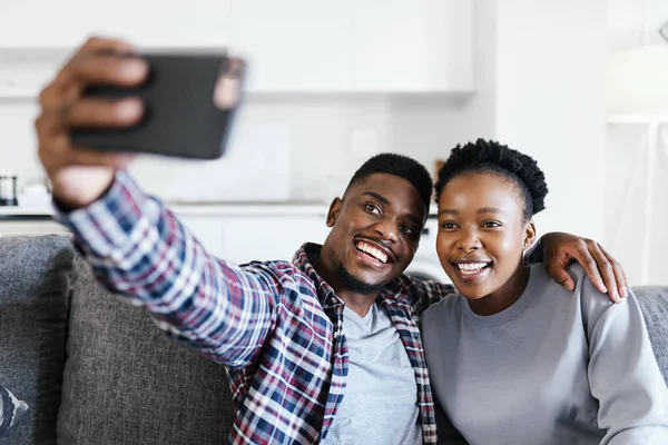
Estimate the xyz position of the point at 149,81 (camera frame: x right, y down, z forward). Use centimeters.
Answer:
(-15, -12, 52)

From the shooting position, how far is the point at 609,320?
112 cm

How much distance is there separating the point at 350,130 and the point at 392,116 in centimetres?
30

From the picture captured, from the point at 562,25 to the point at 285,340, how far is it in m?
2.94

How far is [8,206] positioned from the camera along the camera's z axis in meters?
3.48

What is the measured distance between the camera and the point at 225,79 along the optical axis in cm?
53

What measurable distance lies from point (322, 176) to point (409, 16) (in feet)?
3.76

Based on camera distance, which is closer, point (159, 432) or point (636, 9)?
point (159, 432)

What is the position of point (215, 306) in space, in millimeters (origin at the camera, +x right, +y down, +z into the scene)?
(-148, 105, 782)

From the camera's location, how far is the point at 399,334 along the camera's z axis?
1.29 meters

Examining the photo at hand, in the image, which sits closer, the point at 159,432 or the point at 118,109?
the point at 118,109

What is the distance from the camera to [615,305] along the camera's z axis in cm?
113

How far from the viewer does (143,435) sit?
46.2 inches

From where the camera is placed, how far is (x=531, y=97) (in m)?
3.39

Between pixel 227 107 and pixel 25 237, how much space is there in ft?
3.38

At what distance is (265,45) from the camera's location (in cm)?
368

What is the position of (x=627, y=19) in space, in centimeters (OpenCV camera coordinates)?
(186, -129, 396)

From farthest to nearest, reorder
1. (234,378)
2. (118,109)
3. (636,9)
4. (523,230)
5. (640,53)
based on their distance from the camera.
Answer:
(636,9) > (640,53) > (523,230) > (234,378) > (118,109)

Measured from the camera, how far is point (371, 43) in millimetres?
3670

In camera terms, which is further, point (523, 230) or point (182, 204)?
point (182, 204)

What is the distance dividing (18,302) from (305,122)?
3045 mm

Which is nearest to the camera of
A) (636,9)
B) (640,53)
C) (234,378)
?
(234,378)

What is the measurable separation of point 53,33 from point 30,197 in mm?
976
